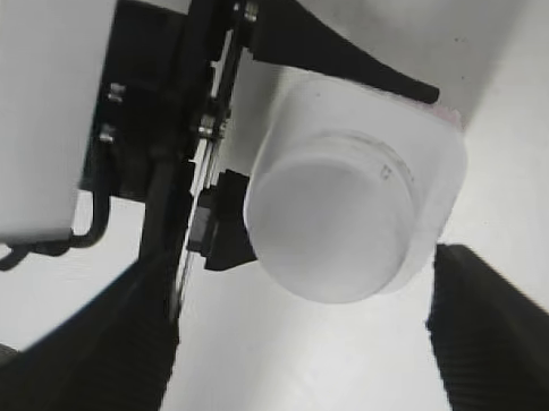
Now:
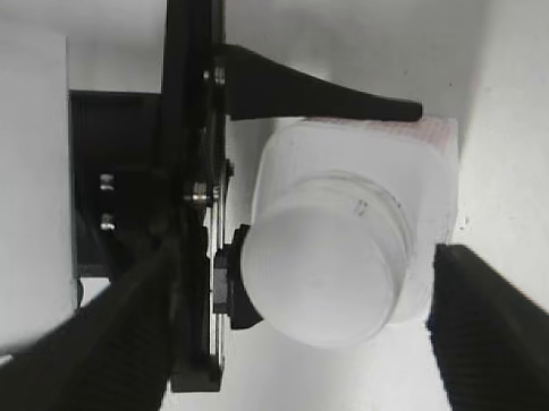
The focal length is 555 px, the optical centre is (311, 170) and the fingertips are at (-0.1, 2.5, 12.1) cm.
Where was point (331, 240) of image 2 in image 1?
[353, 199]
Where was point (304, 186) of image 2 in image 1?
[328, 140]
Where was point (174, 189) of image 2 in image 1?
[183, 116]
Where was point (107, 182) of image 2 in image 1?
[116, 92]
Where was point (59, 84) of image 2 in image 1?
out of view
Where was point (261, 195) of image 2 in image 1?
[273, 141]
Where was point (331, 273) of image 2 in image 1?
[340, 231]
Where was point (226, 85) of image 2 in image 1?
[256, 22]
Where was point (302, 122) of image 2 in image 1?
[327, 78]
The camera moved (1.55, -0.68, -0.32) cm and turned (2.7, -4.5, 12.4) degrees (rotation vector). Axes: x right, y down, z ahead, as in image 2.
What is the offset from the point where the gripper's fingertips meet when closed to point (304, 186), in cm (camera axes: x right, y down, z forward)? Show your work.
Match in image 1: (328, 140)
Lens distortion: small
With the camera's turn undone = (328, 140) rotated by (-2.7, 4.5, -12.4) degrees = (367, 158)
Shift in x = 367 − 304 = 63 px
Pixels from centre = 367 − 311 = 56 px
Depth = (focal length × move right − pixels from centre × move ahead) / shift = (555 × 1.55 − 56 × (-0.32)) / 63 = (860.25 − (-17.92)) / 63 = 878.17 / 63 = 13.9 cm
Right of the camera = (x − centre x) × depth / focal length = (304 − 311) × 13.9 / 555 = -0.2 cm
Down from the camera = (y − centre y) × depth / focal length = (186 − 170) × 13.9 / 555 = 0.4 cm
Offset = (right, down, depth) − fingertips = (-0.2, 0.4, 13.9) − (-0.1, 2.5, 12.1) = (-0.1, -2.1, 1.8) cm
Would closing now pinch that exact spot? no
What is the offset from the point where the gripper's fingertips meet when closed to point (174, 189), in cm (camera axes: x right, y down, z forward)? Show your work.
Match in image 1: (183, 116)
Lens distortion: small
With the camera's turn undone = (183, 116) rotated by (-2.7, 4.5, -12.4) degrees = (222, 166)
Shift in x = 222 − 174 = 48 px
Pixels from centre = 222 − 311 = -89 px
Depth = (focal length × move right − pixels from centre × move ahead) / shift = (555 × 1.55 − (-89) × (-0.32)) / 48 = (860.25 − 28.48) / 48 = 831.77 / 48 = 17.3 cm
Right of the camera = (x − centre x) × depth / focal length = (174 − 311) × 17.3 / 555 = -4.3 cm
Down from the camera = (y − centre y) × depth / focal length = (189 − 170) × 17.3 / 555 = 0.6 cm
Offset = (right, down, depth) − fingertips = (-4.3, 0.6, 17.3) − (-0.1, 2.5, 12.1) = (-4.2, -1.9, 5.2) cm
Would closing now pinch that exact spot? no
